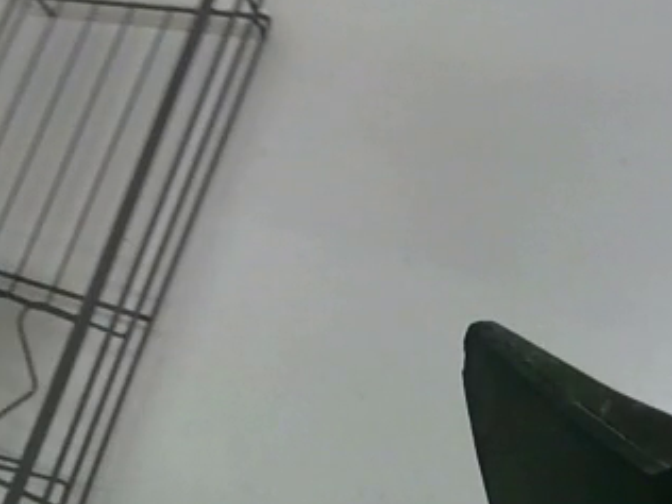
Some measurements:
Input: If I'm looking through this camera, how far away is point (400,13)?
Output: 49 centimeters.
Input: What is the Euclidean distance between point (496,473) and point (37,24)?
Output: 54 centimeters.
Input: Say how far point (54,152) is from point (64,413).
Output: 17 centimeters.
